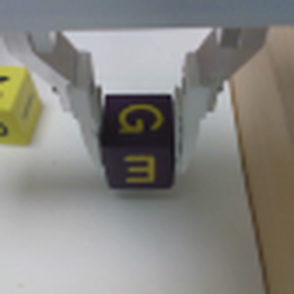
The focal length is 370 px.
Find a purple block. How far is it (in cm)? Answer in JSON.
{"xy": [141, 148], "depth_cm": 18.3}
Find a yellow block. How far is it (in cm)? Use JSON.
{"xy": [15, 103], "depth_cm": 20.9}
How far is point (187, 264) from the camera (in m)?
0.189
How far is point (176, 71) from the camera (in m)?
0.270
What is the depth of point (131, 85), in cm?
26.0
